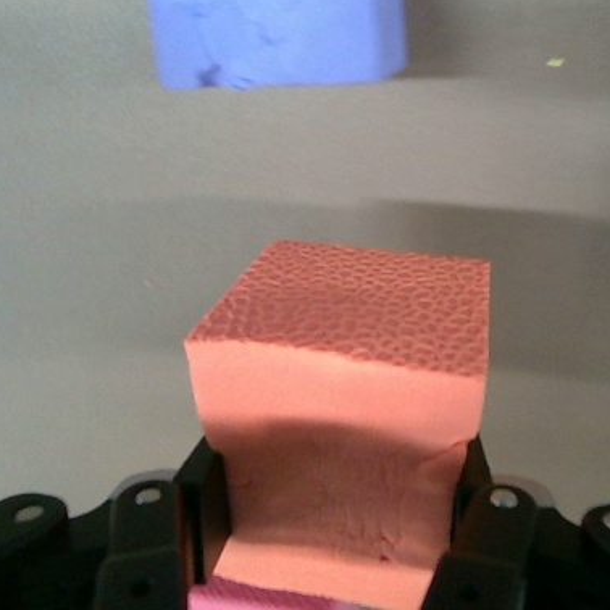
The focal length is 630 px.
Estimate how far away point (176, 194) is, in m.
0.243
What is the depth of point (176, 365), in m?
0.270
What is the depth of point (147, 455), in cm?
29.0
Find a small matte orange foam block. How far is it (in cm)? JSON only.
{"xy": [338, 367], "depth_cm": 11.9}
